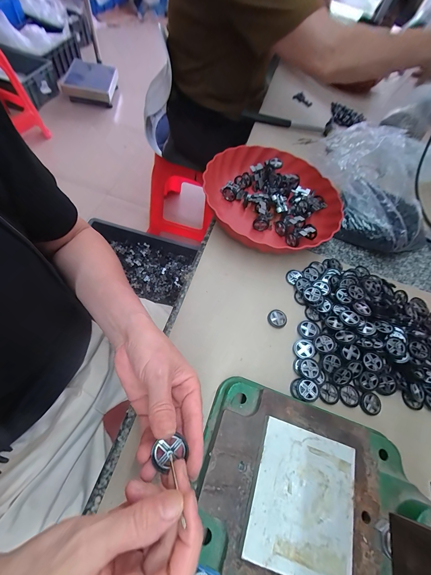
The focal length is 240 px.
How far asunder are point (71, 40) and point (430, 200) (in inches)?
96.27

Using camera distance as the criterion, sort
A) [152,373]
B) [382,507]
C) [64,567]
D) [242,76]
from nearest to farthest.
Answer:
1. [64,567]
2. [152,373]
3. [382,507]
4. [242,76]

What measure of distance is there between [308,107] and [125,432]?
895 millimetres

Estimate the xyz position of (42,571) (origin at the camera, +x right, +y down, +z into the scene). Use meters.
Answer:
(-0.093, 0.153, 0.128)

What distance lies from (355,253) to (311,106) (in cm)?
52.5

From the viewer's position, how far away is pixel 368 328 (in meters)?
0.336

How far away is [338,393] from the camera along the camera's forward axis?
0.316 meters

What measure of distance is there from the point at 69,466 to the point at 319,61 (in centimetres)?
83.3

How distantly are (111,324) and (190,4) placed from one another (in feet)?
2.229

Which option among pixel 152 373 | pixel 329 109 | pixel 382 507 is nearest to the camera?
pixel 152 373

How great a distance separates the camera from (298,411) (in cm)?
26.1

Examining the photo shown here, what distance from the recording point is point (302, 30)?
0.460m

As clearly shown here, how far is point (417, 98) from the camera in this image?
0.665m

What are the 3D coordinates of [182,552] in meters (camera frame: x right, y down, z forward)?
(-0.019, 0.151, 0.137)

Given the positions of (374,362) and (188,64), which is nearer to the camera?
(374,362)

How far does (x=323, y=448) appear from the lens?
237 millimetres

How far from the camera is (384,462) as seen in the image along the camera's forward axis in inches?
10.38

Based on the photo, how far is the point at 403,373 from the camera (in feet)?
1.074

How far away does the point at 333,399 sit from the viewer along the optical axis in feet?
1.023

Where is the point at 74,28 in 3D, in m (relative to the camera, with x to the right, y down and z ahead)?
(-1.107, -2.026, 1.869)

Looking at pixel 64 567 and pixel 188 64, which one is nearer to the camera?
pixel 64 567

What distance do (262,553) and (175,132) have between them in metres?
0.952

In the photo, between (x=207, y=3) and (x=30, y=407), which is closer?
(x=30, y=407)
